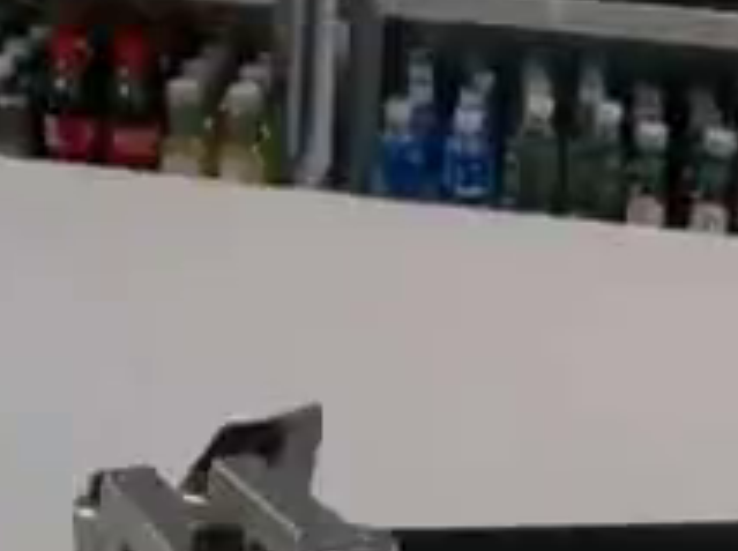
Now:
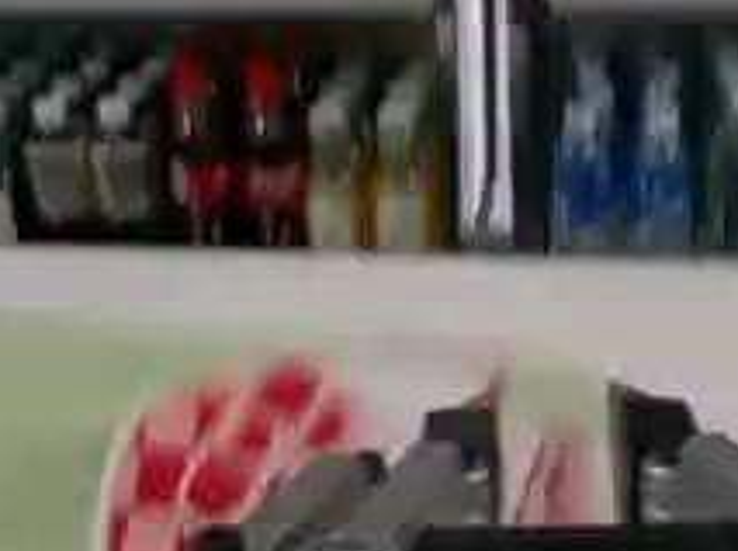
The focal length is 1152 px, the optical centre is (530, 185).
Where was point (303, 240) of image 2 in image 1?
hidden
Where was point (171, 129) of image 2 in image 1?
[47, 86]
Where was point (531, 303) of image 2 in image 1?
[225, 203]
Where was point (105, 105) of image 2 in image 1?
out of view
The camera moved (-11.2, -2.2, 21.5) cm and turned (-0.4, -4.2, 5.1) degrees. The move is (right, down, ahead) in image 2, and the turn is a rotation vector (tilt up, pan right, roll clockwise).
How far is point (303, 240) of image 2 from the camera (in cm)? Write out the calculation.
Same point in image 1: hidden, so can't triangulate
Estimated depth ≈ 121.4 cm
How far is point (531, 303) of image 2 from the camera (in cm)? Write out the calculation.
Same point in image 1: (225, 203)
Lens distortion: small
With the camera's turn undone = (225, 203) rotated by (0.4, 4.2, -5.1) degrees = (316, 218)
Parallax in x = 316 - 531 = -215 px
Pixels from centre = 316 - 530 = -214 px
Depth = (focal length × move right - pixels from centre × move ahead) / parallax = (1152 × (-11.2) - (-214) × 21.5) / (-215) = (-12902.4 - (-4601)) / (-215) = -8301.4 / (-215) = 38.6 cm
